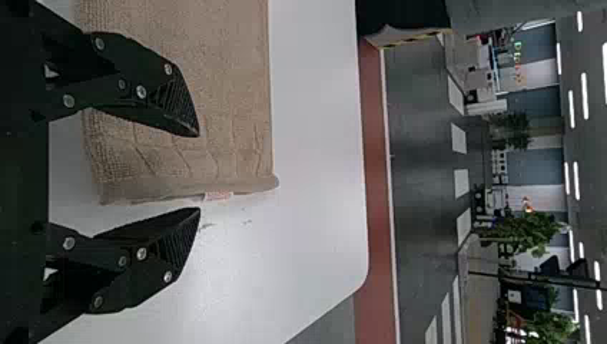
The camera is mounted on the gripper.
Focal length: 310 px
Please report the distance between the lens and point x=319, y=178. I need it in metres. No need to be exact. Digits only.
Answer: 0.4
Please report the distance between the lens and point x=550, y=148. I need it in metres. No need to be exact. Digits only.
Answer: 12.4
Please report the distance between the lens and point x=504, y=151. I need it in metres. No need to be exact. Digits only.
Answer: 13.1
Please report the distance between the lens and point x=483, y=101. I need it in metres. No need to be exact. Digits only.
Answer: 8.0
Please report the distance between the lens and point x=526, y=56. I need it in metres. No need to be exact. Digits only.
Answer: 11.3
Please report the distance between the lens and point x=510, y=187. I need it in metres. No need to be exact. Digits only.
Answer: 13.2
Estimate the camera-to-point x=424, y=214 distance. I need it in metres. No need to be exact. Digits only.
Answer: 4.1
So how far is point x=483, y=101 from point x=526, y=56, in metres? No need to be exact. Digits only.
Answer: 5.3
